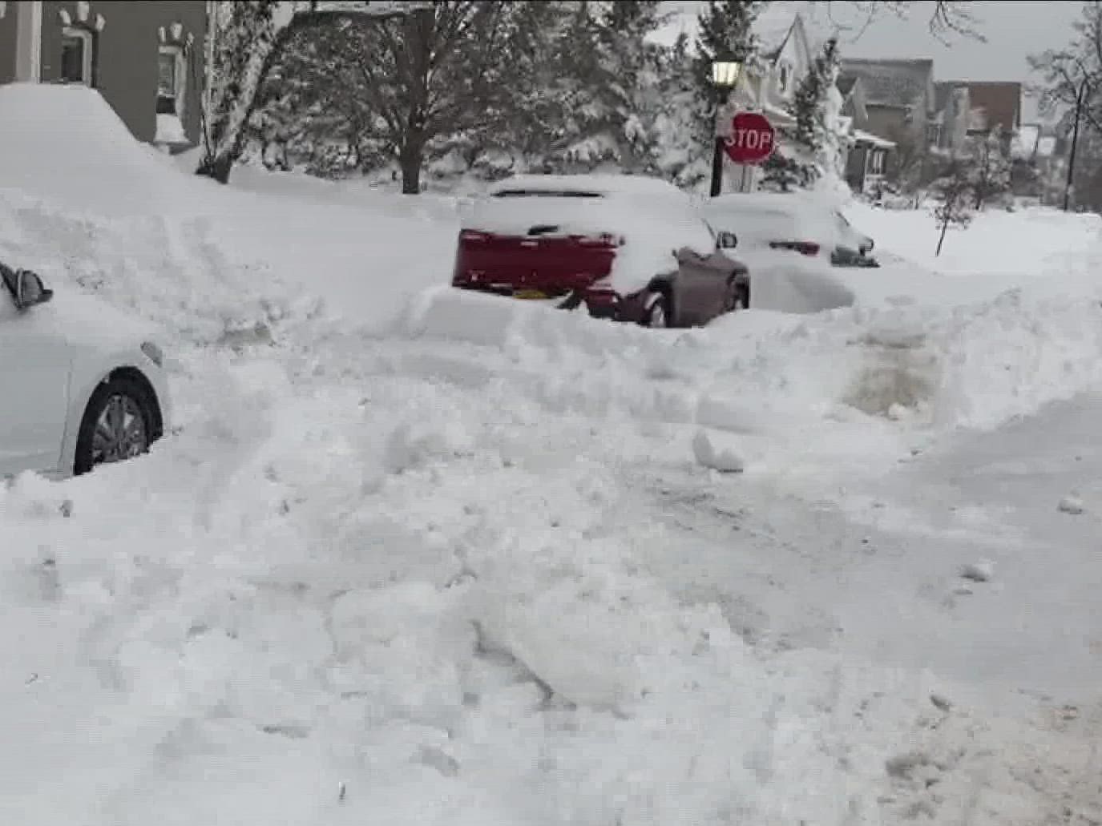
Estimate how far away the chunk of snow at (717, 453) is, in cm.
823.4
